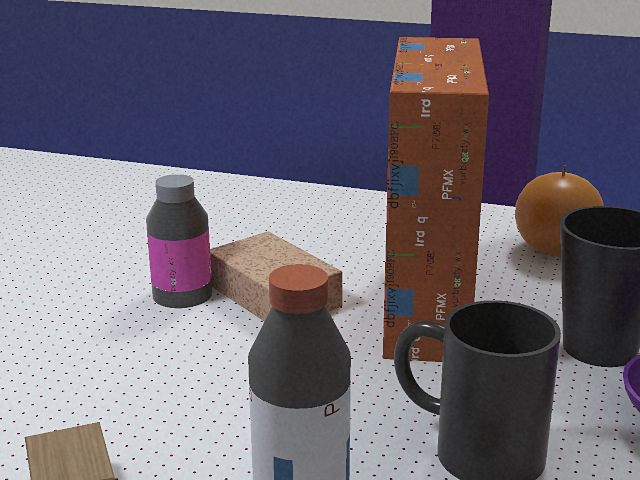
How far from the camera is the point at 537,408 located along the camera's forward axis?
0.547m

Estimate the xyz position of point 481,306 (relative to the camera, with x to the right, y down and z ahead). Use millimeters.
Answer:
(99, 41, 585)

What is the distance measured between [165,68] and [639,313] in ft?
11.832

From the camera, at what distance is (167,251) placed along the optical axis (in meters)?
0.751

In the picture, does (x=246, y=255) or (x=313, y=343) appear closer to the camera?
(x=313, y=343)

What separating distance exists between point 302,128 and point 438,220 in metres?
2.677

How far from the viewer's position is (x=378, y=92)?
12.185ft

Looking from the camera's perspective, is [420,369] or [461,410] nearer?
[461,410]

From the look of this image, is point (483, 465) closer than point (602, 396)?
Yes

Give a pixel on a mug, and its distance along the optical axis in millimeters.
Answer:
(489, 388), 537 millimeters

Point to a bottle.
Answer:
[299,383]

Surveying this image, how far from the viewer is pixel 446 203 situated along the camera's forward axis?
2.109ft

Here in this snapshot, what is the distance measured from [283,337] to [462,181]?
212 millimetres

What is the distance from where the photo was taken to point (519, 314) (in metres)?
0.583

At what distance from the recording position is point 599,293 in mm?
659

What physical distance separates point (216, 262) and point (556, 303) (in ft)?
0.918

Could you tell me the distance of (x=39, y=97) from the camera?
144.38 inches

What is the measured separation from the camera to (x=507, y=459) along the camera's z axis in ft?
1.822

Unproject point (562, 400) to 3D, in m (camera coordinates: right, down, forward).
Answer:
(0.165, 0.109, 0.649)
